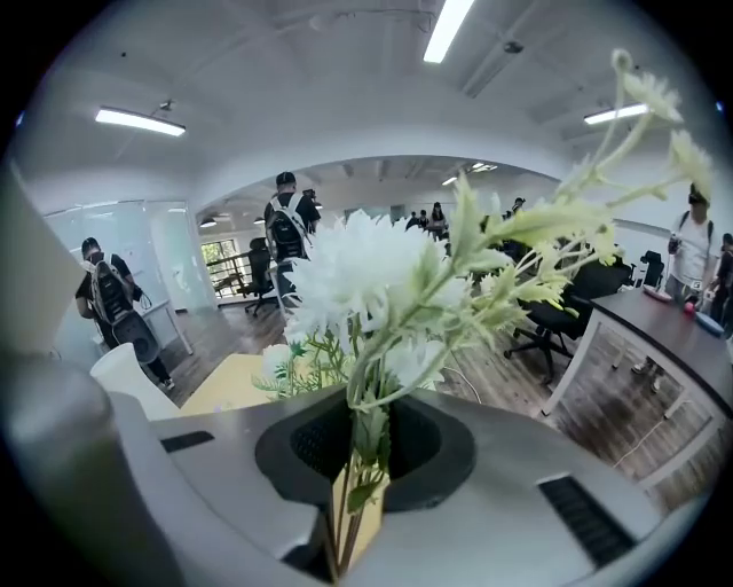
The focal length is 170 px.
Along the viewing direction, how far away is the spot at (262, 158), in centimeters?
~234.0 centimeters
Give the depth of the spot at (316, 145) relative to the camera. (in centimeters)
~231.0 centimeters
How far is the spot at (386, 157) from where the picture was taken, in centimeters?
~244.6 centimeters
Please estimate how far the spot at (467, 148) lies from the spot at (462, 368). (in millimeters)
~3463 millimeters
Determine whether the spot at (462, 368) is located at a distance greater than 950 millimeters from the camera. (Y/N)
Y
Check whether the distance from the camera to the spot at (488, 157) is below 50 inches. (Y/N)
N
